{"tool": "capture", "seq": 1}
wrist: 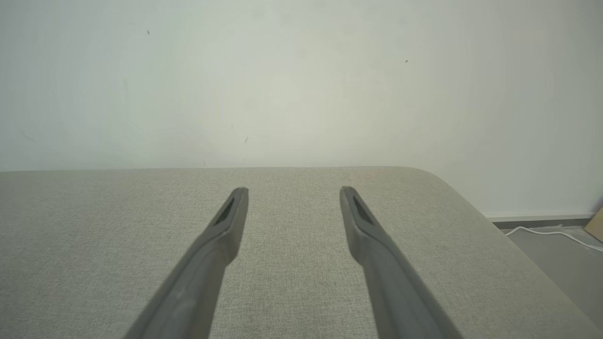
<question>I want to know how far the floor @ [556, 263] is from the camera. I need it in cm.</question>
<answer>~61.3 centimetres</answer>
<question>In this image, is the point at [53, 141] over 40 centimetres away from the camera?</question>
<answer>Yes</answer>
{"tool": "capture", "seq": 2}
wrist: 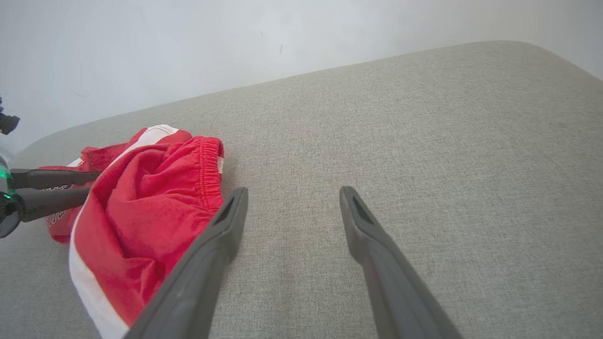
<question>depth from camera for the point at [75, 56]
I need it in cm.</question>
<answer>~52.0 centimetres</answer>
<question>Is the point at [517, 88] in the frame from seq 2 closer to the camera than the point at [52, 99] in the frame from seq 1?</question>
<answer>Yes</answer>
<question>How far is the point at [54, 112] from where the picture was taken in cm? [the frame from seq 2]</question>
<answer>~62.9 centimetres</answer>
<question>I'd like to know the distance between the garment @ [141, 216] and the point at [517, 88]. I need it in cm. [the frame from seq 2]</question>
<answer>~39.2 centimetres</answer>
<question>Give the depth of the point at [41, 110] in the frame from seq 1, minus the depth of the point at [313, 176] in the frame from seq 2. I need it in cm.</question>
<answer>30.6 centimetres</answer>
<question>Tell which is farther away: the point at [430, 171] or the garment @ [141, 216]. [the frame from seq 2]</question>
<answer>The point at [430, 171]</answer>
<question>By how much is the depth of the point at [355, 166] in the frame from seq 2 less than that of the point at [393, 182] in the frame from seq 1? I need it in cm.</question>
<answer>22.3 centimetres</answer>
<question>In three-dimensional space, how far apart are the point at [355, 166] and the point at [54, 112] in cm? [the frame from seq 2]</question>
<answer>~87.6 centimetres</answer>
